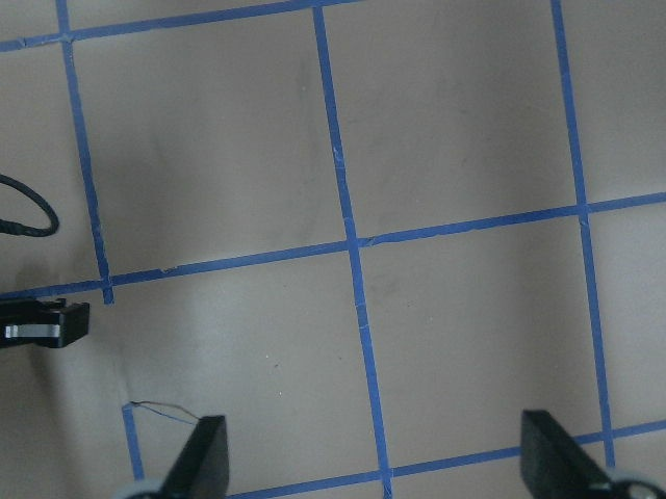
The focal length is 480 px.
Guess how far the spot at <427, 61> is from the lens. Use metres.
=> The spot at <427, 61> sits about 0.478m away.
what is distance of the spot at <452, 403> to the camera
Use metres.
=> I'd say 0.499m.
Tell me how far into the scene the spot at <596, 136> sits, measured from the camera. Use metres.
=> Approximately 0.491m.
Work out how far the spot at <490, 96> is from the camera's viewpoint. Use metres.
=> Approximately 0.483m.
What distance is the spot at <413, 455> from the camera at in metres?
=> 0.501m or so.
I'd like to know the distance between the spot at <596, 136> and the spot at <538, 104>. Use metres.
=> 0.069m
